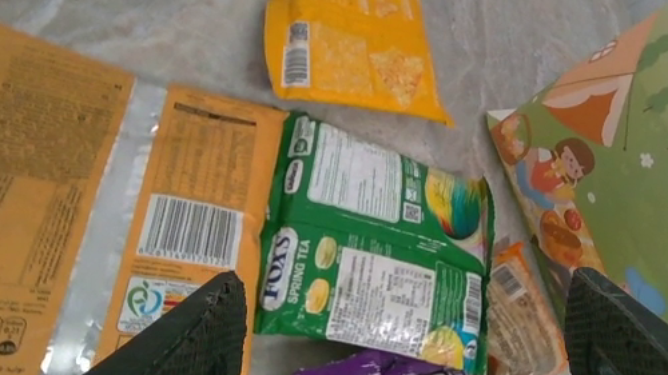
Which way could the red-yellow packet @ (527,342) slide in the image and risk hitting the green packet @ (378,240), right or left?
Left.

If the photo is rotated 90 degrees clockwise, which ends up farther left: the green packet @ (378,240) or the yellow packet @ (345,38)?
The green packet.

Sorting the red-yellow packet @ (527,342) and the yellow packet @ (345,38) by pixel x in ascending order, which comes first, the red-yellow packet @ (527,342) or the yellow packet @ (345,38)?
The yellow packet.

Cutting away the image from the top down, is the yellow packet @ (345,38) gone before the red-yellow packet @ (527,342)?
Yes.

